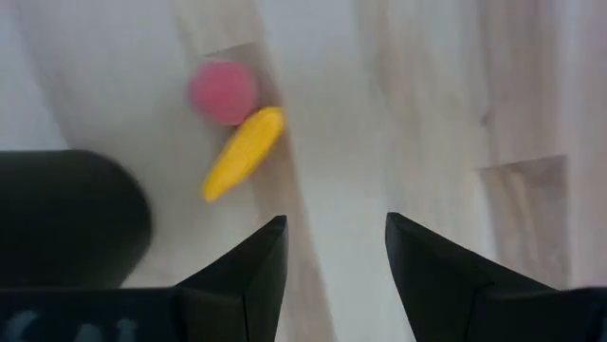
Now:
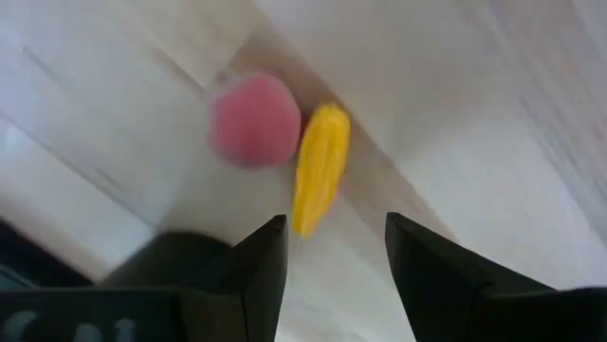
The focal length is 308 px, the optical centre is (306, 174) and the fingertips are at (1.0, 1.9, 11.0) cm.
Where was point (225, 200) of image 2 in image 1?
[155, 142]
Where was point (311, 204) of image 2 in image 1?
[227, 174]
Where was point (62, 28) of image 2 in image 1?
out of view
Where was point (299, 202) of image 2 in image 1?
[218, 169]
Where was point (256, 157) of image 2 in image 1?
[212, 113]
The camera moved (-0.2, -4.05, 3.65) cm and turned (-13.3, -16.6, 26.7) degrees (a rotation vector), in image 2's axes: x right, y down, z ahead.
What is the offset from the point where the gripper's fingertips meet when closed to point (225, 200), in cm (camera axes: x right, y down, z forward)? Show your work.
In image 1: (155, 142)
Lens distortion: small
With the camera's turn undone = (155, 142) rotated by (13.3, 16.6, -26.7) degrees = (235, 124)
Disparity in y = 124 - 200 = -76 px
Pixels from centre = 124 - 174 = -50 px
Depth = (focal length * move down - pixels from centre * move ahead) / disparity = (308 * (-4.05) - (-50) * 3.65) / (-76) = (-1247.4 - (-182.5)) / (-76) = -1064.9 / (-76) = 14.0 cm
Right of the camera = (x - centre x) * depth / focal length = (225 - 306) * 14.0 / 308 = -3.7 cm
Down from the camera = (y - centre y) * depth / focal length = (200 - 174) * 14.0 / 308 = 1.2 cm
Offset = (right, down, depth) - fingertips = (-3.7, 1.2, 14.0) - (1.0, 1.9, 11.0) = (-4.7, -0.7, 3.0) cm
Between the fingers? no
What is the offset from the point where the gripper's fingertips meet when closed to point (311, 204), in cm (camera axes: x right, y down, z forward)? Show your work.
In image 1: (227, 174)
Lens distortion: small
With the camera's turn undone = (227, 174) rotated by (13.3, 16.6, -26.7) degrees = (306, 119)
Disparity in y = 119 - 204 = -85 px
Pixels from centre = 119 - 174 = -55 px
Depth = (focal length * move down - pixels from centre * move ahead) / disparity = (308 * (-4.05) - (-55) * 3.65) / (-85) = (-1247.4 - (-200.75)) / (-85) = -1046.65 / (-85) = 12.3 cm
Right of the camera = (x - centre x) * depth / focal length = (311 - 306) * 12.3 / 308 = 0.2 cm
Down from the camera = (y - centre y) * depth / focal length = (204 - 174) * 12.3 / 308 = 1.2 cm
Offset = (right, down, depth) - fingertips = (0.2, 1.2, 12.3) - (1.0, 1.9, 11.0) = (-0.8, -0.7, 1.3) cm
Between the fingers? no
